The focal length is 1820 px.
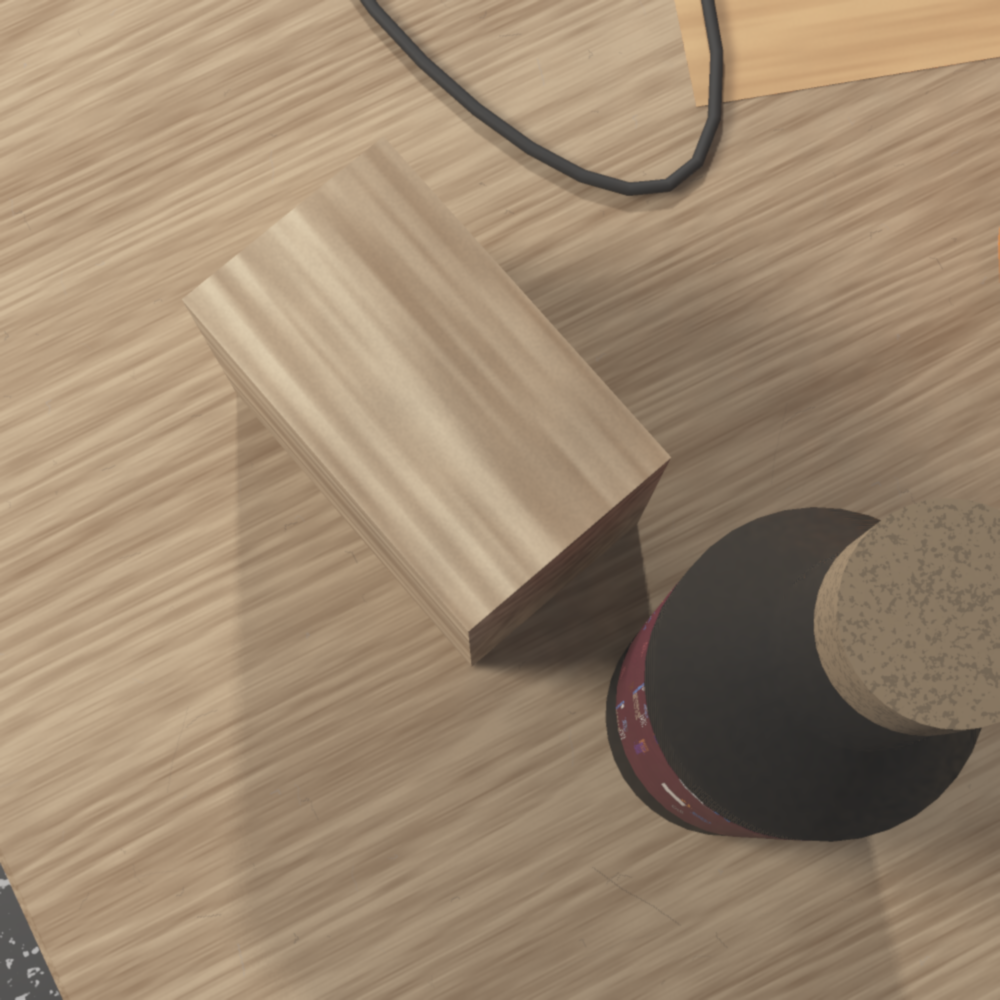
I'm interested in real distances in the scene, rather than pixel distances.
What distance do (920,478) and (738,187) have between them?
9.1 centimetres

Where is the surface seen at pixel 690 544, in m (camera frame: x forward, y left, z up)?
(0.470, -0.049, -0.011)

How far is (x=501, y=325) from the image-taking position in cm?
38.9

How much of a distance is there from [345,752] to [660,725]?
0.482ft

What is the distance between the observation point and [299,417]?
38.6 cm

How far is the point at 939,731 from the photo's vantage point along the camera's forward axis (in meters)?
0.238

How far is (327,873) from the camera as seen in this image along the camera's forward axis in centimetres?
45.4

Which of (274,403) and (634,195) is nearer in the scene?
(274,403)

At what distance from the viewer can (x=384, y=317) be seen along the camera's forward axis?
1.278ft

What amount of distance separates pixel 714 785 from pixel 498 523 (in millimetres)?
86

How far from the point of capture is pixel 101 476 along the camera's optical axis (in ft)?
1.547

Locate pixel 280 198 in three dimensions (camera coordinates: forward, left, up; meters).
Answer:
(0.485, 0.059, 0.080)

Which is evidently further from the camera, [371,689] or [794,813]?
[371,689]

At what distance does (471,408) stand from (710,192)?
13.4cm

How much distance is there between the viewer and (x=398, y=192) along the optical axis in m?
0.395

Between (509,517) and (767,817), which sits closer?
(767,817)

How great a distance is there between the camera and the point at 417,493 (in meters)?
0.383

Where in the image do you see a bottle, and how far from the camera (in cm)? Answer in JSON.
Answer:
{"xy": [815, 673], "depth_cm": 25.8}
